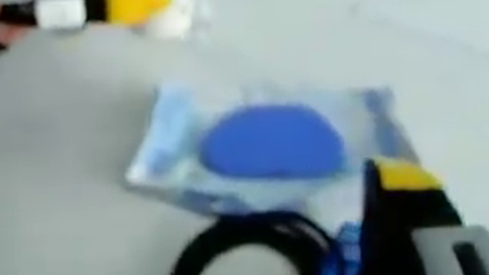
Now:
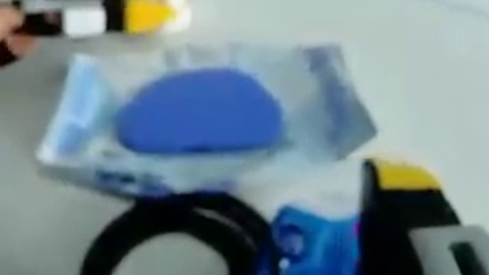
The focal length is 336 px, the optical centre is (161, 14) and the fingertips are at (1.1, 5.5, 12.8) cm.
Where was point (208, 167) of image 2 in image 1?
[282, 190]
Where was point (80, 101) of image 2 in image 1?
[167, 129]
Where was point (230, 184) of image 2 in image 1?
[300, 205]
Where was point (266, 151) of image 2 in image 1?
[331, 178]
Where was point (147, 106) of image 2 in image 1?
[227, 135]
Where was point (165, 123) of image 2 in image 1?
[244, 151]
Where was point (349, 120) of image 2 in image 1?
[398, 153]
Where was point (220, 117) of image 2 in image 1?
[293, 147]
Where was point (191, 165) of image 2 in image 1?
[267, 188]
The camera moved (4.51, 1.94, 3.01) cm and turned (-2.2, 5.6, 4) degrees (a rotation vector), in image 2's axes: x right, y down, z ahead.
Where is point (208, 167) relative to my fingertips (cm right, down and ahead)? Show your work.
In image 1: (282, 190)
Lens distortion: too large to triangulate
Depth ≈ 18.1 cm
Right of the camera ≈ 2.8 cm
Down from the camera ≈ 9.0 cm
From the fingertips = (right, down, depth) - fingertips = (2.8, 9.0, 18.1) - (1.1, 5.5, 12.8) = (1.7, 3.5, 5.3) cm
Between the fingers? no
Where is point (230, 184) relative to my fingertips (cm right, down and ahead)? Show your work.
In image 1: (300, 205)
Lens distortion: too large to triangulate
Depth ≈ 16.7 cm
Right of the camera ≈ 3.8 cm
Down from the camera ≈ 9.5 cm
From the fingertips = (right, down, depth) - fingertips = (3.8, 9.5, 16.7) - (1.1, 5.5, 12.8) = (2.7, 4.0, 3.9) cm
Between the fingers? no
